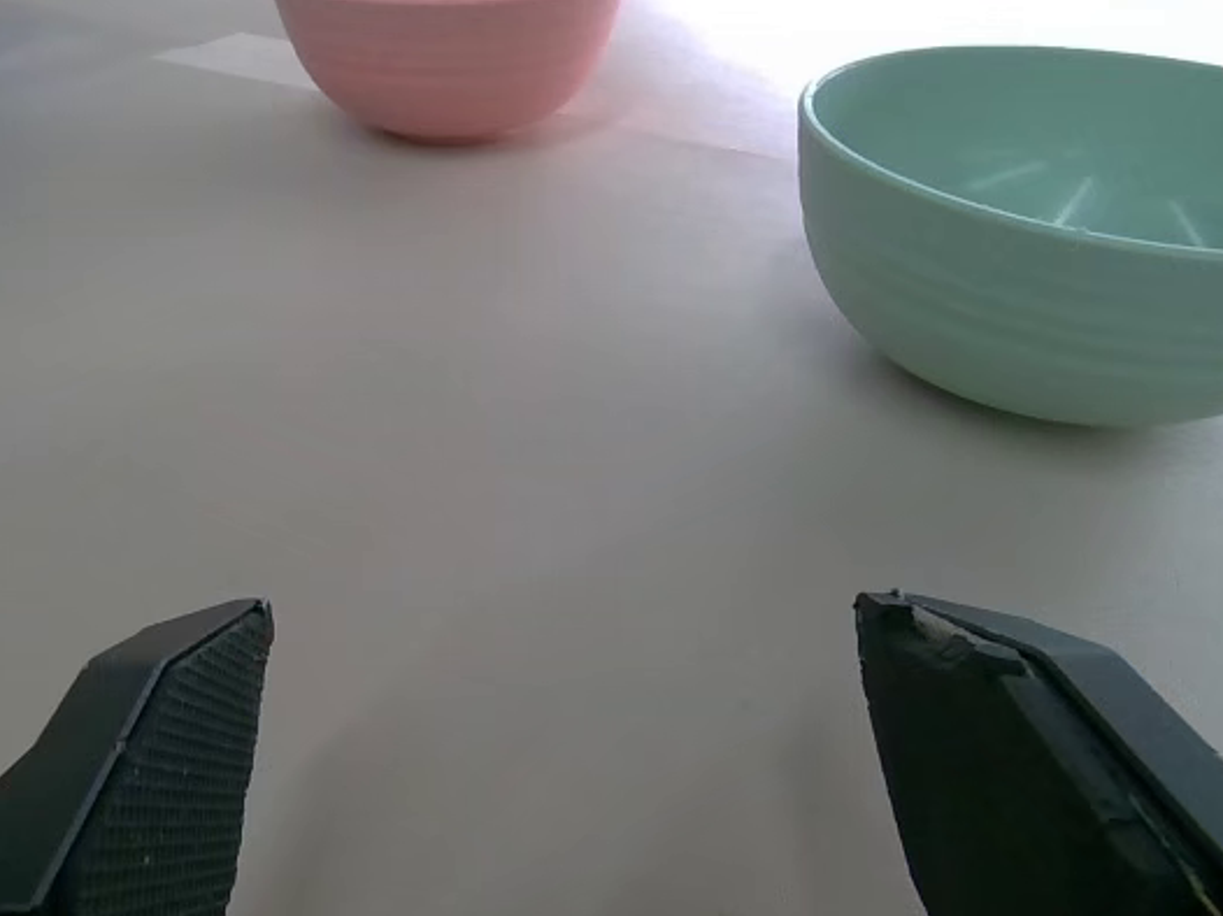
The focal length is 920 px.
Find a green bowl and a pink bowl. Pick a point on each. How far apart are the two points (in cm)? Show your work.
Green bowl: at (1107, 210), depth ≈ 24.0 cm
Pink bowl: at (431, 54), depth ≈ 29.0 cm
Difference across the image ≈ 19.4 cm
Depth difference = 29.0 − 24.0 = 5.0 cm
Straight-line distance = √(difference across the image² + depth difference²) = √(19.4² + 5.0²) = 20.0 cm
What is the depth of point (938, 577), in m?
0.166
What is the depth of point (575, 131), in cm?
34.8
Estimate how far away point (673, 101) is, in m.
0.375
